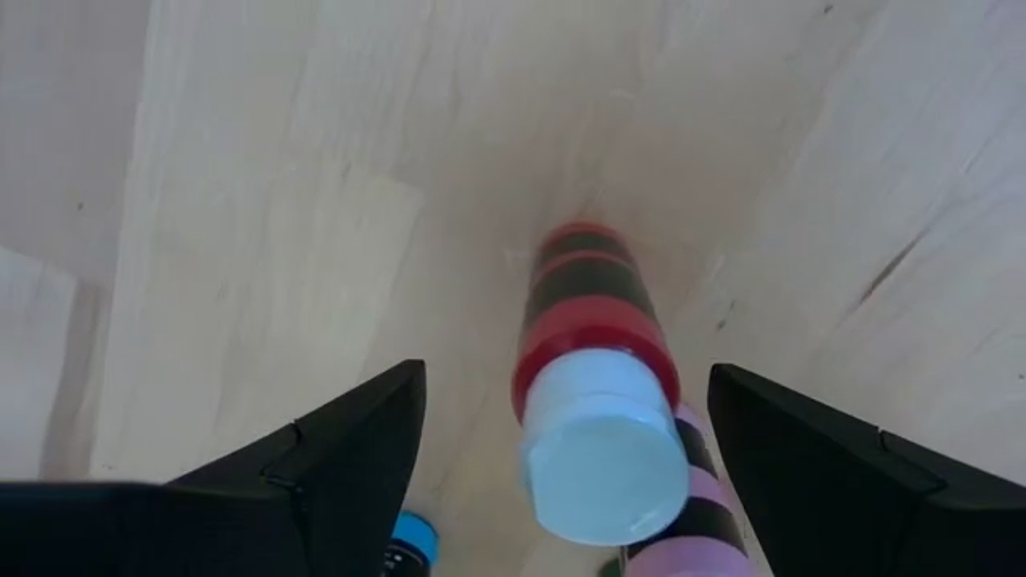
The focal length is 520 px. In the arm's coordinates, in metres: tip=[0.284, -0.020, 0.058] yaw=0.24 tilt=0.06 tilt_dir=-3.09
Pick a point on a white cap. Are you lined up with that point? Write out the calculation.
White cap: pixel (603, 457)
Going straight down, the gripper lands at: (565, 384)
Gap right in the picture: about 0.005 m
Gap up in the picture: about 0.004 m
Picture right, in the arm's axes = (cos(yaw), sin(yaw)) = (cos(0.24), sin(0.24)) = (0.971, 0.238)
Picture up, in the arm's axes = (-sin(yaw), cos(yaw)) = (-0.238, 0.971)
Move = gap right * picture right + gap up * picture up = 0.005 * (0.971, 0.238) + 0.004 * (-0.238, 0.971) = (0.004, 0.005) m
Target = tip + move = (0.284, -0.020) + (0.004, 0.005) = (0.288, -0.015) m
Distance to move = sqrt(0.004^2 + 0.005^2) = 0.006 m
Lined up (within 0.02 m)? 0.006 < 0.02, so yes
